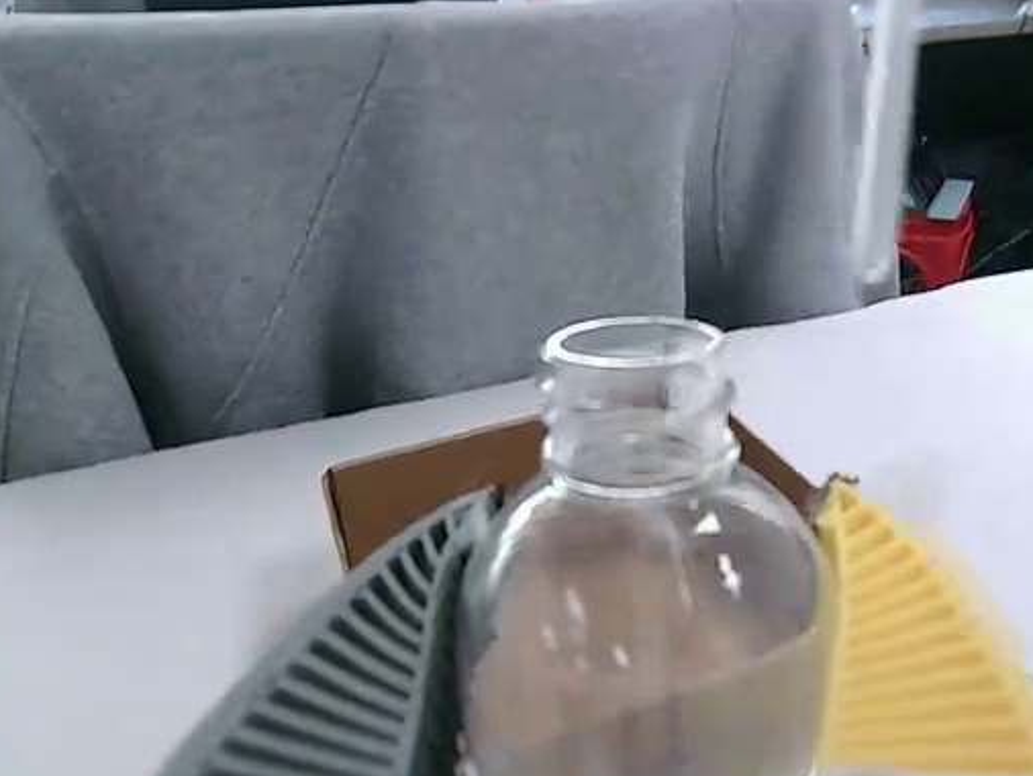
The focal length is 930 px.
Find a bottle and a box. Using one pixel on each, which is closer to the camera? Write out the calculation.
Bottle: pixel (644, 638), depth ≈ 9.2 cm
Box: pixel (384, 493), depth ≈ 35.3 cm
Depths: 9.2 < 35.3
Closer: bottle
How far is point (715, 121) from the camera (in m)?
0.54
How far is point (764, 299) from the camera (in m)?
0.59
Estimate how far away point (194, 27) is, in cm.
37.7
